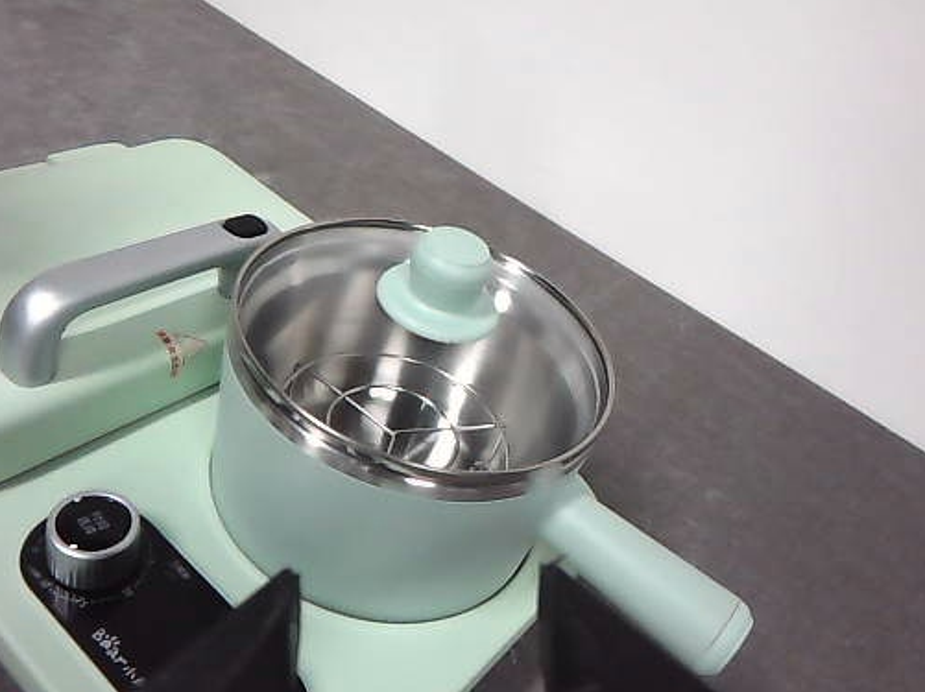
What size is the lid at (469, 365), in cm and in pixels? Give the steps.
Physical span ≈ 15.4 cm
Opposite edges: (229, 338), (609, 381)
Span in the image = √((609 - 229)² + (381 - 338)²) = 382 px
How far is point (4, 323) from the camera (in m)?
0.328
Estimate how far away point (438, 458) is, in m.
0.383
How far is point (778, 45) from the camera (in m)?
0.605
